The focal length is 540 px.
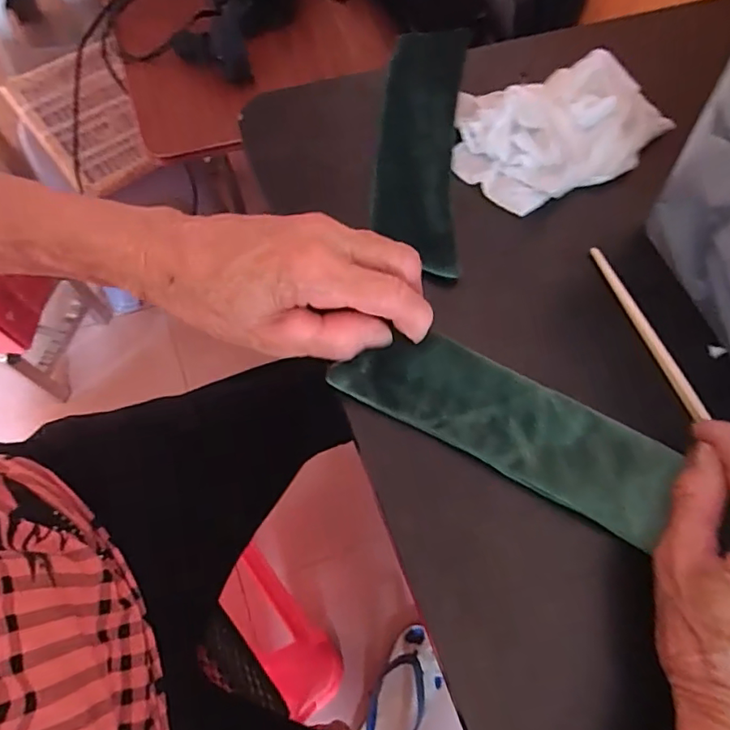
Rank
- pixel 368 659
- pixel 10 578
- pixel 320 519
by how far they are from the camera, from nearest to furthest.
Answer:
pixel 10 578 → pixel 368 659 → pixel 320 519

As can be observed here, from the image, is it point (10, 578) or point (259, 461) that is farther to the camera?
point (259, 461)

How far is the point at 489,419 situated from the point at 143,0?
0.775 m

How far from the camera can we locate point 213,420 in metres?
0.510

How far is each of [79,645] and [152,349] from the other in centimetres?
98.5

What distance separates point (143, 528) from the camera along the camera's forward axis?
48.5cm

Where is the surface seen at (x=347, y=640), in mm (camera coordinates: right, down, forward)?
(-30, 478, 938)

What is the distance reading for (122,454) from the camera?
48.2 cm

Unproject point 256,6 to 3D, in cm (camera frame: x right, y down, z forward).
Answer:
(-13.9, -46.1, 68.9)

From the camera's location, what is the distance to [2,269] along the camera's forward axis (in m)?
0.274

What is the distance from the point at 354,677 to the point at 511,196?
0.854 meters

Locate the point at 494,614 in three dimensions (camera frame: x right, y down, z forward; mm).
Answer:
(60, 116, 249)

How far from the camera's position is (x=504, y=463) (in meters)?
0.270

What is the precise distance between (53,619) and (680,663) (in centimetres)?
30.9

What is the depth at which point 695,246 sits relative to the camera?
304 millimetres

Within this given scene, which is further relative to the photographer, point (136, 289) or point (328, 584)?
point (328, 584)

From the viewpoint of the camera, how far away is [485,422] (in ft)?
0.913

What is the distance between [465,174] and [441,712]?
872 mm

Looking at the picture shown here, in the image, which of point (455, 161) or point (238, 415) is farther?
point (238, 415)

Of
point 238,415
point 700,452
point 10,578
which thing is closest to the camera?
point 700,452

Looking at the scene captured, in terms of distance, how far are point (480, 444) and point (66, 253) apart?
0.220 m

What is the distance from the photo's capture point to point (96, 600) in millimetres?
351

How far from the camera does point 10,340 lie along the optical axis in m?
0.835
